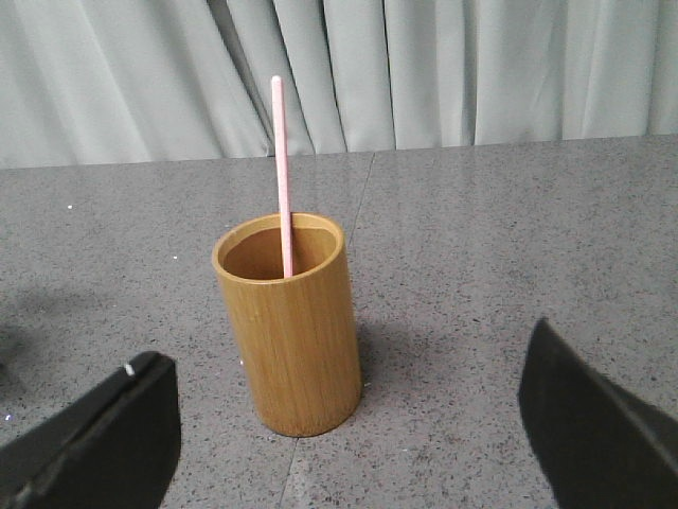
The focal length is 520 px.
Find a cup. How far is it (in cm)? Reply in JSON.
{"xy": [292, 323], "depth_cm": 30.2}
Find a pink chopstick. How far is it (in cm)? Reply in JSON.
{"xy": [277, 84], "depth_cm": 33.9}
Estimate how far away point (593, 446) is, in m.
0.086
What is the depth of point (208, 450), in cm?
35.7
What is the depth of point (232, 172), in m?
0.753
